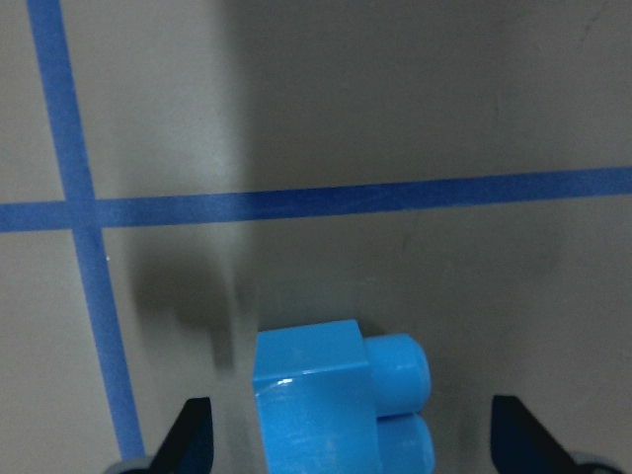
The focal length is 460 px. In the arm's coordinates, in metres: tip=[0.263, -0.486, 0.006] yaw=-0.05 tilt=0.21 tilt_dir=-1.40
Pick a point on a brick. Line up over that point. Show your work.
Brick: pixel (331, 394)
Spot straight below the gripper: (354, 402)
Error right in the picture: about -0.010 m
Error up in the picture: about 0.020 m
Picture right, in the arm's axes = (cos(yaw), sin(yaw)) = (cos(-0.05), sin(-0.05)) = (0.999, -0.050)
Picture up, in the arm's axes = (-sin(yaw), cos(yaw)) = (0.050, 0.999)
Move = error right * picture right + error up * picture up = -0.010 * (0.999, -0.050) + 0.020 * (0.050, 0.999) = (-0.009, 0.020) m
New position = tip + move = (0.263, -0.486) + (-0.009, 0.020) = (0.254, -0.466) m
Length of the move = sqrt((-0.009)^2 + 0.020^2) = 0.022 m
Already lined up (within 0.02 m)? 0.022 >= 0.02, so no
